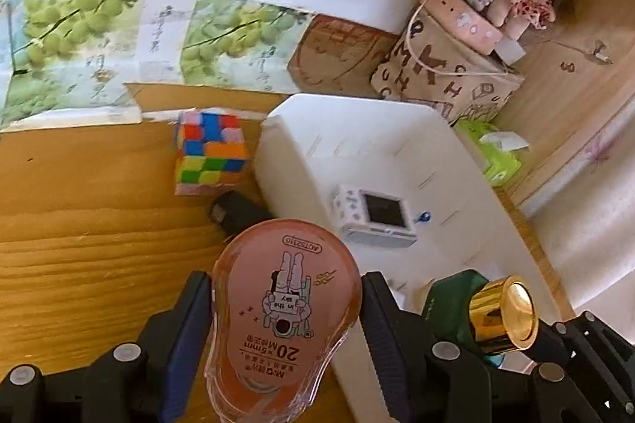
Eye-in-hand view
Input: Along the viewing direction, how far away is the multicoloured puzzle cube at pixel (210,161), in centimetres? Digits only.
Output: 30.2
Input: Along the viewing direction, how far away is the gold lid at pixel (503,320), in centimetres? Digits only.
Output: 10.9
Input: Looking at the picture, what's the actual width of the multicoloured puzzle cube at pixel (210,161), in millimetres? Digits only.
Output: 60
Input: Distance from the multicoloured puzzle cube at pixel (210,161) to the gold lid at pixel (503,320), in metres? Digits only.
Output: 0.248
